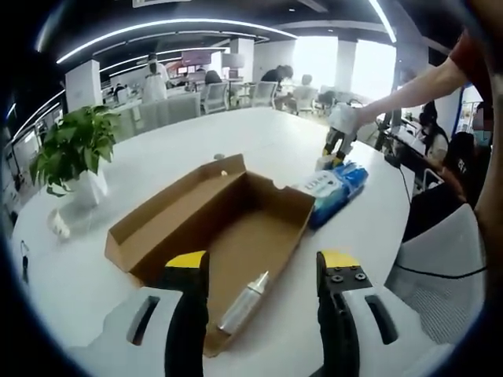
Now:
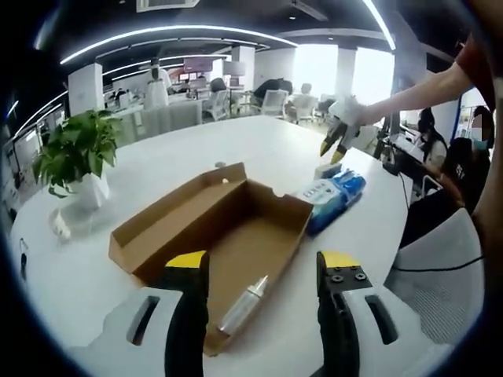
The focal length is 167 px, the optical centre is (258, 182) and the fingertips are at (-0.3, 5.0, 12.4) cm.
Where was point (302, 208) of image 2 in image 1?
[304, 201]
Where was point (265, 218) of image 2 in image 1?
[265, 211]
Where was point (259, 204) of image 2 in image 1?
[259, 195]
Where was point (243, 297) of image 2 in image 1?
[243, 294]
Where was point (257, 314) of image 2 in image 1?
[257, 312]
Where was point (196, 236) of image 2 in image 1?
[194, 230]
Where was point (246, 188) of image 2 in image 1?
[245, 179]
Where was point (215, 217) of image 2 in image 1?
[214, 210]
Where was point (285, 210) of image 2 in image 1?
[286, 201]
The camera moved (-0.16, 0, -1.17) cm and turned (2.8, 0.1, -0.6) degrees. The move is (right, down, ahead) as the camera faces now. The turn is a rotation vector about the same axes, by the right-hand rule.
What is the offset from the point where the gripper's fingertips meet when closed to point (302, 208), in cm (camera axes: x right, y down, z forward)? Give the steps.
Match in image 1: (304, 201)
Lens distortion: small
Corrected for the turn = (304, 201) rotated by (-2.8, -0.1, 0.6) degrees = (304, 210)
Shift in x = 304 - 302 = 2 px, too small to triangulate
Depth by eye ≈ 31.0 cm
Right of the camera ≈ 8.5 cm
Down from the camera ≈ 5.0 cm
Offset = (right, down, depth) - fingertips = (8.5, 5.0, 31.0) - (-0.3, 5.0, 12.4) = (8.8, 0.0, 18.6) cm
Would the fingertips close on that exact spot? no
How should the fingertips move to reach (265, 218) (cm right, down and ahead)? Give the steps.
Match in image 1: (265, 211)
Lens distortion: small
Corrected for the turn = (265, 211) rotated by (-2.8, -0.1, 0.6) degrees = (264, 220)
Shift in y = 220 - 218 = 2 px, too small to triangulate
Depth by eye ≈ 37.2 cm
Right of the camera ≈ 1.5 cm
Down from the camera ≈ 8.2 cm
Offset = (right, down, depth) - fingertips = (1.5, 8.2, 37.2) - (-0.3, 5.0, 12.4) = (1.8, 3.2, 24.8) cm
Would the fingertips close on that exact spot? no
